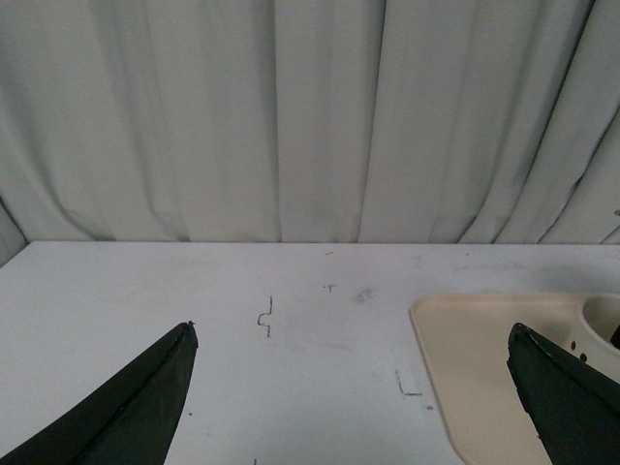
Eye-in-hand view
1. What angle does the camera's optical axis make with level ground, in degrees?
29°
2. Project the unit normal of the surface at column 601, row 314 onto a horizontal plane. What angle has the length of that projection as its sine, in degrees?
77°
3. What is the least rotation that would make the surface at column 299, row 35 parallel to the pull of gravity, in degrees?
7°
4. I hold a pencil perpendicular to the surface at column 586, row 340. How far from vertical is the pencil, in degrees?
86°
